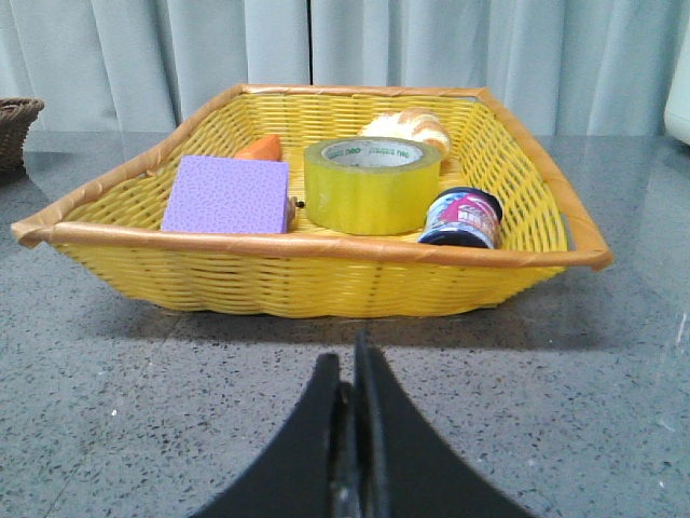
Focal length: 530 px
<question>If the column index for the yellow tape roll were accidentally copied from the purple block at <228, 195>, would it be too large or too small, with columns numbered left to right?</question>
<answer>too small</answer>
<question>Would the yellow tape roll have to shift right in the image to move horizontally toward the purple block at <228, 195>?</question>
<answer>no</answer>
